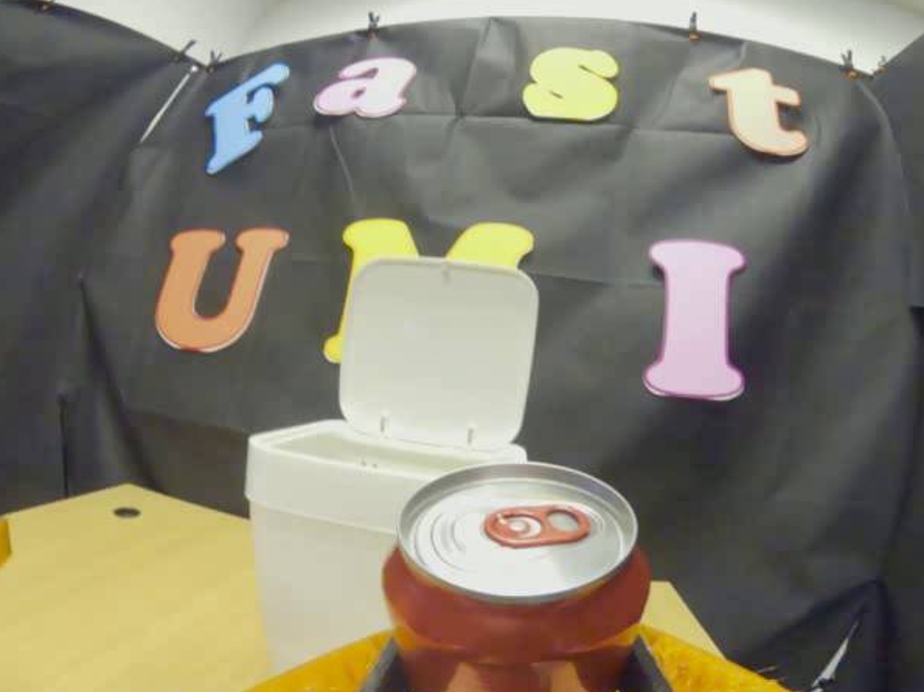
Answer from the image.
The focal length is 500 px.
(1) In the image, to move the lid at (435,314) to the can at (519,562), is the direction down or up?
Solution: down
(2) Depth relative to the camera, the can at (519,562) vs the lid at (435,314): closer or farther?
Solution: closer
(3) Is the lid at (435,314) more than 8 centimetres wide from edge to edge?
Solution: yes
